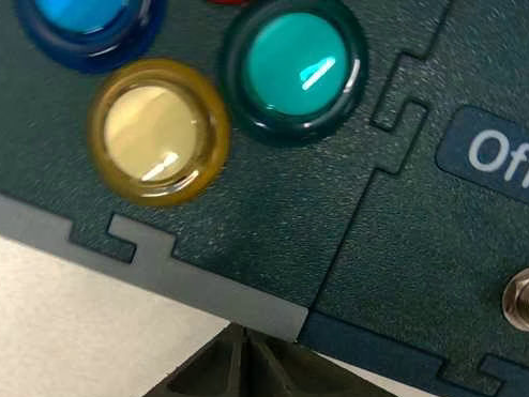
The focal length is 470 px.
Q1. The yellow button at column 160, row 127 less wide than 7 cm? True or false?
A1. True

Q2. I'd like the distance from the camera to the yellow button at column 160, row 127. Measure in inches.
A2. 4.1 in

